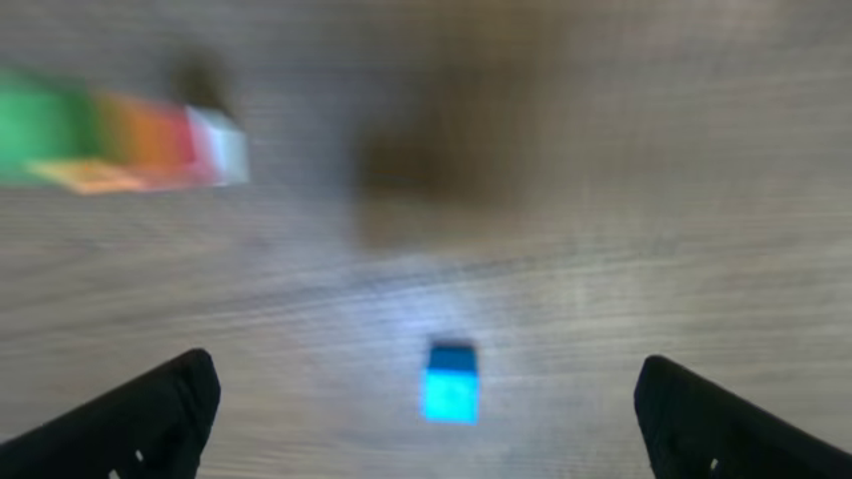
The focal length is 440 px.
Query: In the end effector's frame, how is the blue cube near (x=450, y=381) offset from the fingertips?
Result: 1.1 cm to the right / 8.7 cm down / 8.4 cm forward.
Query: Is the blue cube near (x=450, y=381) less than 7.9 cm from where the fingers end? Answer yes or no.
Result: No.
